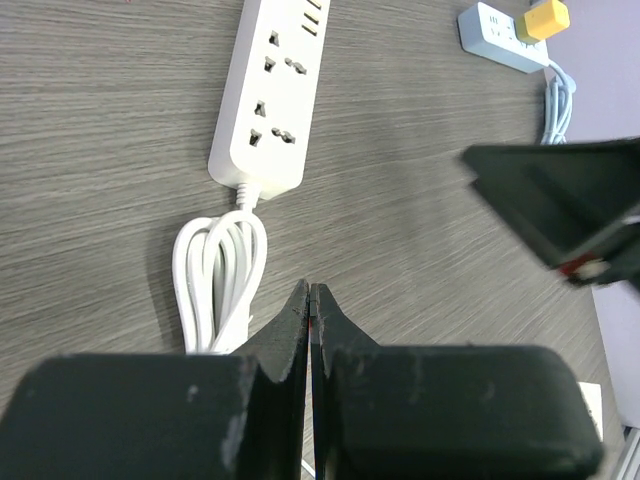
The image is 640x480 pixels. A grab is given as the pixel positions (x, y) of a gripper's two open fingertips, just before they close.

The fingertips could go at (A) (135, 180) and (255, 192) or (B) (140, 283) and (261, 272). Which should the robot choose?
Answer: B

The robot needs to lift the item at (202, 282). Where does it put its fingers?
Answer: [[195, 360], [227, 210]]

